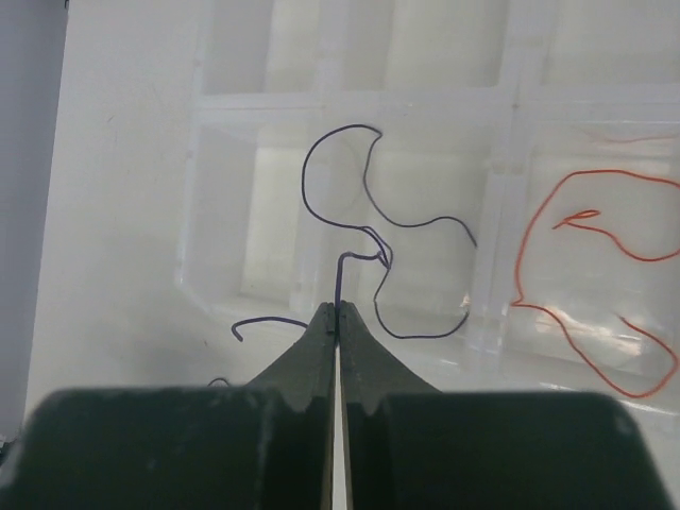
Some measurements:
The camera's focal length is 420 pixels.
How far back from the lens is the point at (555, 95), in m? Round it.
Roughly 0.22 metres.

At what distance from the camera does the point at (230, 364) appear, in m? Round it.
The camera is 0.41 metres from the point at (230, 364).

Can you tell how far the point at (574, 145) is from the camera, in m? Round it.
That's 0.28 metres.

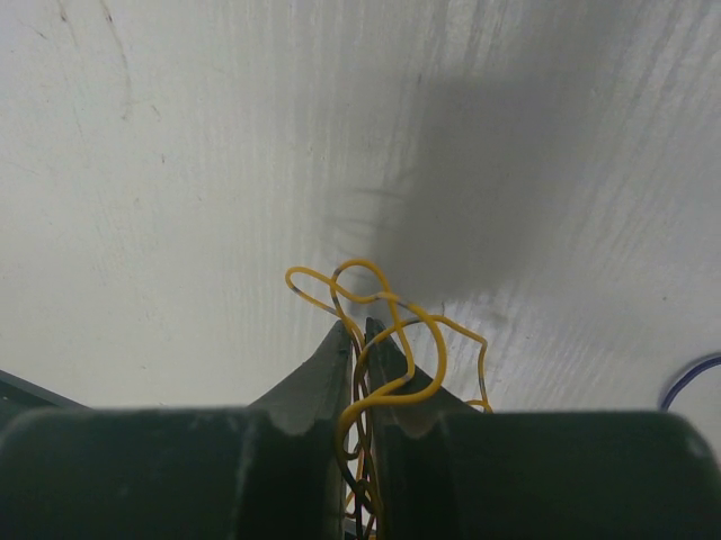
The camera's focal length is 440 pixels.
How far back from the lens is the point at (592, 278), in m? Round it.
Roughly 0.12 metres.

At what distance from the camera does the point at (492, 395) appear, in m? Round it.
The camera is 0.15 metres from the point at (492, 395).

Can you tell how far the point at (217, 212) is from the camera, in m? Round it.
That's 0.15 metres.

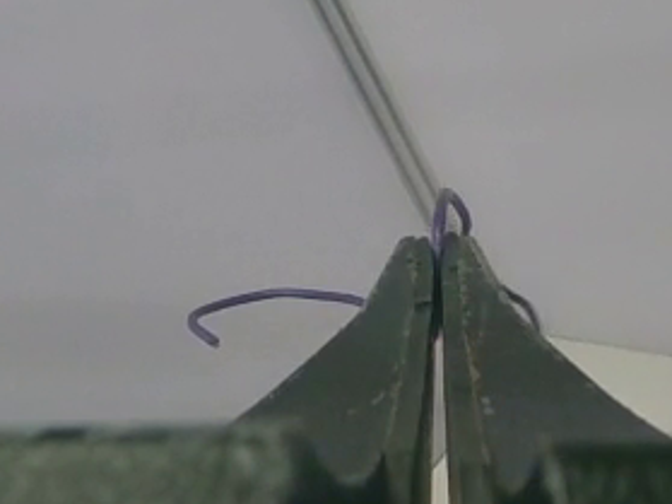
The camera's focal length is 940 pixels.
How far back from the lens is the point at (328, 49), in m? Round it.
Roughly 1.06 metres.

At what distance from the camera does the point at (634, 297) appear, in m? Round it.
The camera is 1.06 metres from the point at (634, 297).

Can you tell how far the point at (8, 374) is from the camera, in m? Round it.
That's 0.89 metres.

